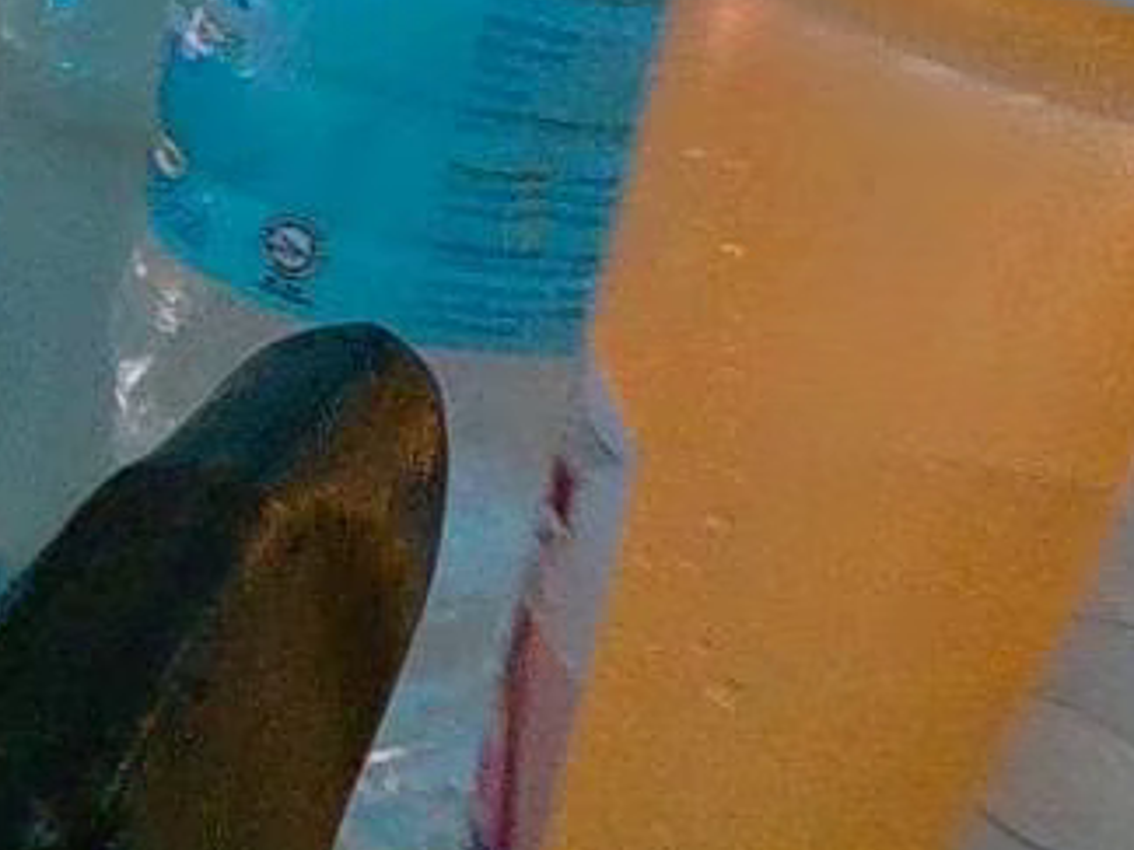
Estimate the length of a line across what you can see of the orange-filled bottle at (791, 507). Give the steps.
True span ≈ 4.4 cm
Edge pixels: (564, 449), (1086, 583)
Span in the image = √((1086 - 564)² + (583 - 449)²) = 539 px
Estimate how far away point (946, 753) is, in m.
0.116
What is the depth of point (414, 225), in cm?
14.7
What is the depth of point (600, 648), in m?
0.117
